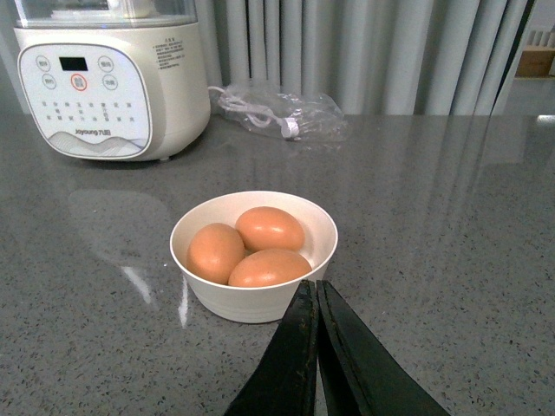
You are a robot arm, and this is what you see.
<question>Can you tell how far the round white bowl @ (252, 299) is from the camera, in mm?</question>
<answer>205 mm from the camera.</answer>
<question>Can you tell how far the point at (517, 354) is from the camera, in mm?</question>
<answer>212 mm from the camera.</answer>
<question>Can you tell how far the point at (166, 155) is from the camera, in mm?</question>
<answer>464 mm from the camera.</answer>
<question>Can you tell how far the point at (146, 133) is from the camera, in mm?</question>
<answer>410 mm from the camera.</answer>
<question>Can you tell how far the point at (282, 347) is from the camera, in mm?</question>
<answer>71 mm from the camera.</answer>
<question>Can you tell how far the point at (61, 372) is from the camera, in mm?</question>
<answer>205 mm from the camera.</answer>
